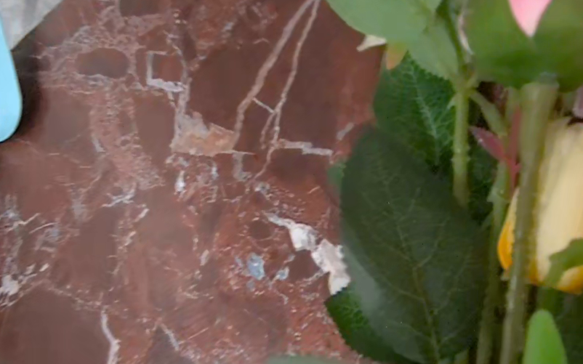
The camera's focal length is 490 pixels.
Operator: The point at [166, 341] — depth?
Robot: around 8.3 in
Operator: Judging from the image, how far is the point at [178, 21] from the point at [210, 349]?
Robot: around 6.1 in
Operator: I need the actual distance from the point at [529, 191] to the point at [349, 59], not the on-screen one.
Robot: around 4.3 in
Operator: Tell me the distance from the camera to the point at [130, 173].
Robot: around 9.6 in
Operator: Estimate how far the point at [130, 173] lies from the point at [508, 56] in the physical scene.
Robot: around 7.1 in
